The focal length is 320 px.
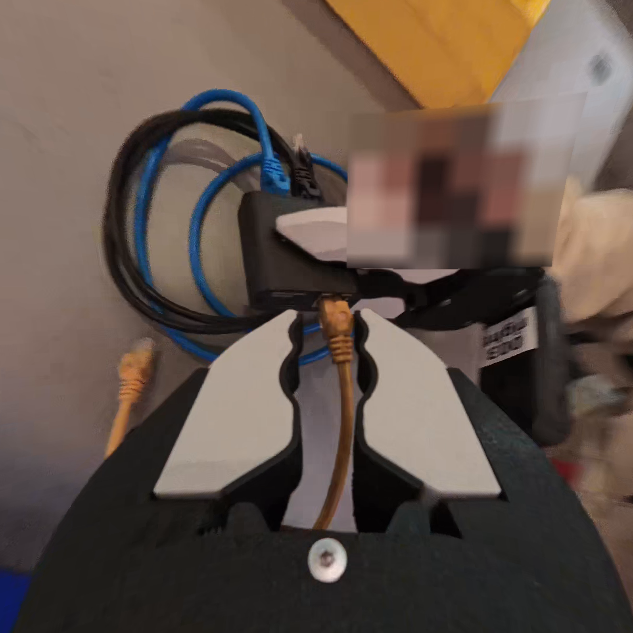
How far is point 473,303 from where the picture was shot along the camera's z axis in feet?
0.615

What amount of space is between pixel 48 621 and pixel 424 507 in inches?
2.38

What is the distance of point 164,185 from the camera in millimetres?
230

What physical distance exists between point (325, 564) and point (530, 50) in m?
0.524

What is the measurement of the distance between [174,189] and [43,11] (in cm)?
12.7

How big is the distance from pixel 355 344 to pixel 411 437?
0.173ft

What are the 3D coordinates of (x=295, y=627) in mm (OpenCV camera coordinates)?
(-3, 42, 40)

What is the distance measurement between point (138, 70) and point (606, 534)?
532mm

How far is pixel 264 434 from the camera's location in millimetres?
73

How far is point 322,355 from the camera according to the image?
0.742 feet

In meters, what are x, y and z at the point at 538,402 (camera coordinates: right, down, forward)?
(0.110, 0.044, 0.149)

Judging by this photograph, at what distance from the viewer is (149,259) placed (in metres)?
0.219

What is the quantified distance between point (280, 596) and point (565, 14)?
24.43 inches

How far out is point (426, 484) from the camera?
2.35 inches

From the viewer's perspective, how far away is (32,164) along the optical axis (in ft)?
0.684

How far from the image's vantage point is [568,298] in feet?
0.971

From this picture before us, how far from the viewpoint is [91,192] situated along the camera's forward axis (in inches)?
8.49

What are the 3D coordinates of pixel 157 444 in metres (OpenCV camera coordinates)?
(-0.035, 0.029, 0.071)
